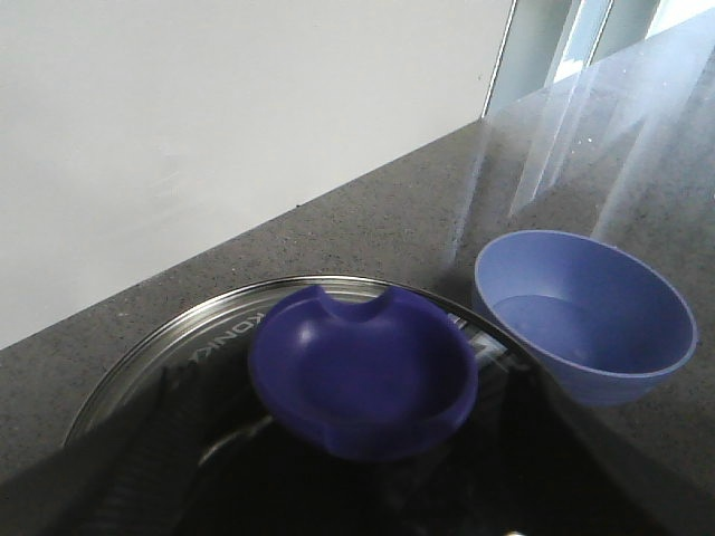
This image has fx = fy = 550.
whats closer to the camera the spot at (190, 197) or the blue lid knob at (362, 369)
The blue lid knob at (362, 369) is closer to the camera.
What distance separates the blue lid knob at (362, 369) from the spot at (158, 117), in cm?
About 28.0 cm, straight-line.
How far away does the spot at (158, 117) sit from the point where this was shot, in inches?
Roughly 14.6 in from the viewpoint.
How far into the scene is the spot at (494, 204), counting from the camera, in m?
I'd estimate 0.592 m.
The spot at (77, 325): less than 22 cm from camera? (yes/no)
No.
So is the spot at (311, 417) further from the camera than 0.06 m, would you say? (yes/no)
Yes.
